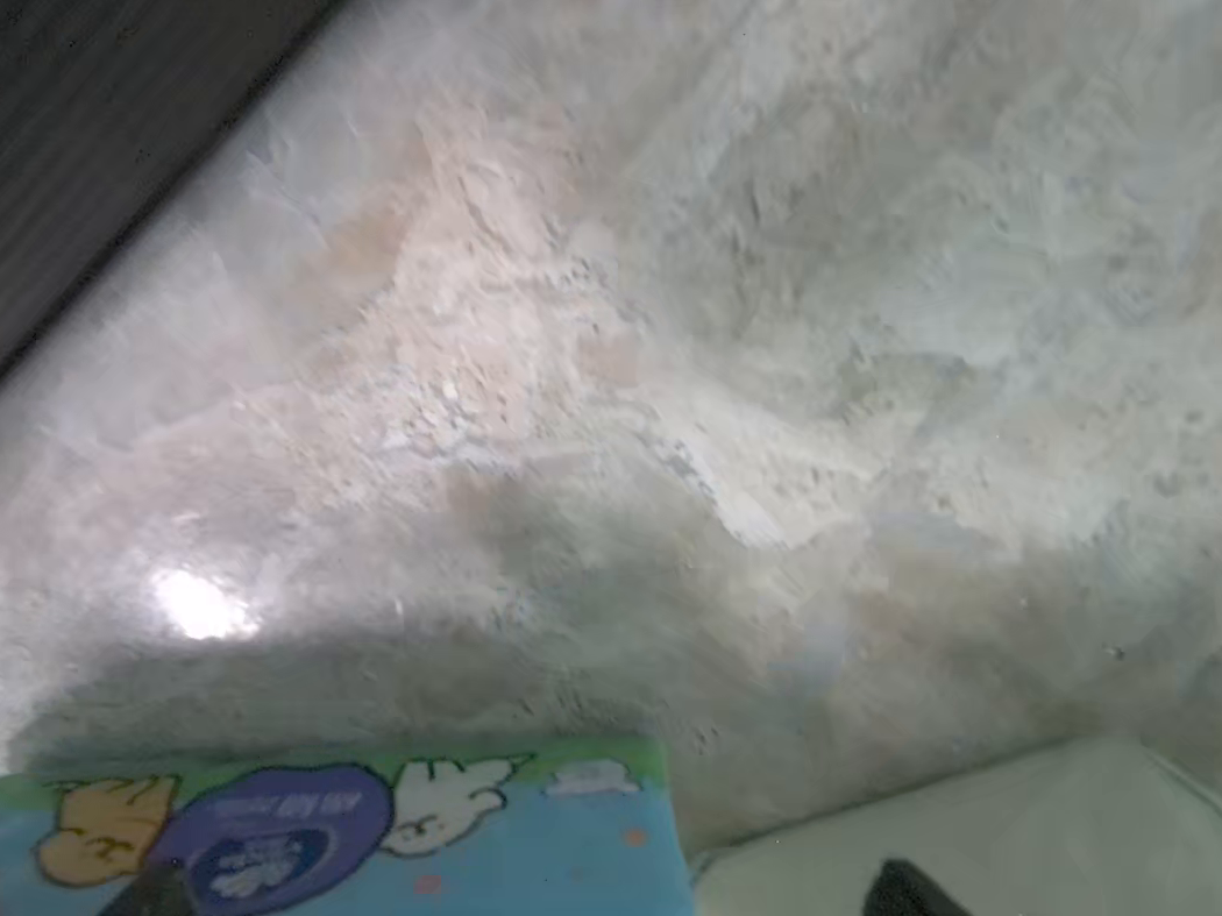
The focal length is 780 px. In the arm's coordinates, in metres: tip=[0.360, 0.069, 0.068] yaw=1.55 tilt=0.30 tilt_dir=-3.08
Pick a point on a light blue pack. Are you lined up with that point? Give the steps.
Light blue pack: pixel (439, 901)
Going straight down, the gripper lands at: (537, 658)
Gap right in the picture ~ -0.014 m
Gap up in the picture ~ -0.017 m
Picture right, in the arm's axes = (cos(yaw), sin(yaw)) = (cos(1.55), sin(1.55)) = (0.021, 1.000)
Picture up, in the arm's axes = (-sin(yaw), cos(yaw)) = (-1.000, 0.021)
Move = gap right * picture right + gap up * picture up = -0.014 * (0.021, 1.000) + (-0.017) * (-1.000, 0.021) = (0.017, -0.014) m
Goal = tip + move = (0.360, 0.069) + (0.017, -0.014) = (0.377, 0.055) m
Distance to move = sqrt(0.017**2 + (-0.014)**2) = 0.022 m
Lined up (within 0.02 m)? 0.022 >= 0.02, so no
